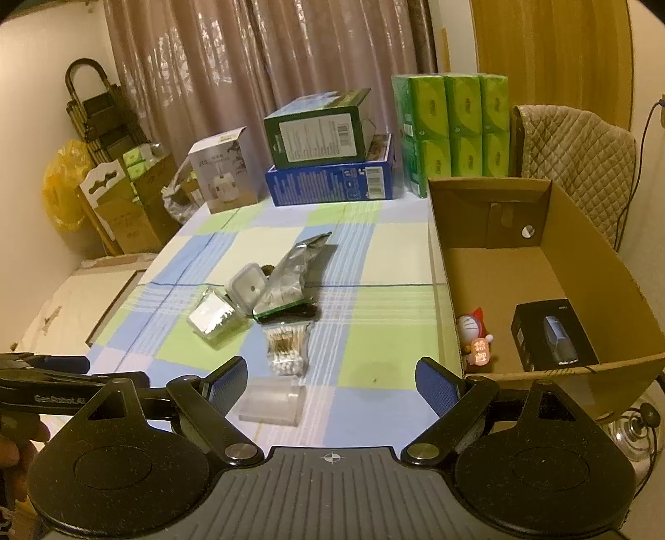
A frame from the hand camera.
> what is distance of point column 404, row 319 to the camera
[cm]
40.7 centimetres
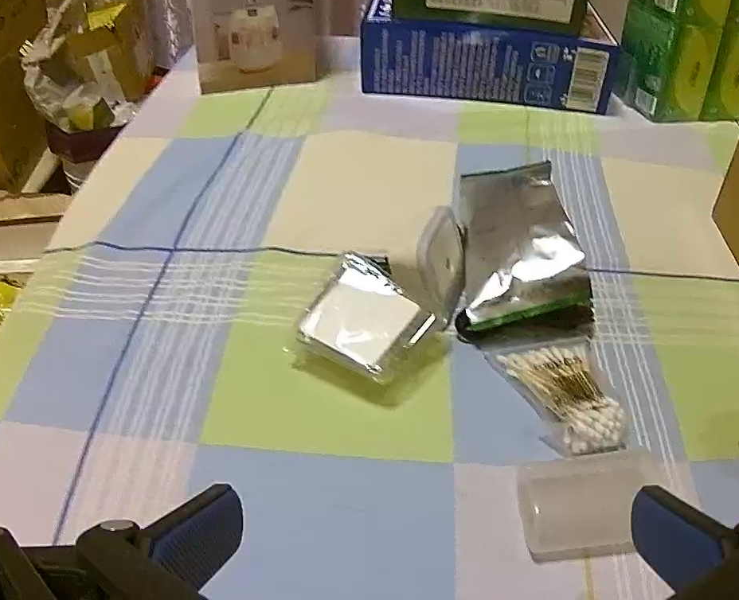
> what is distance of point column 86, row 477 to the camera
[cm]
31.3 centimetres
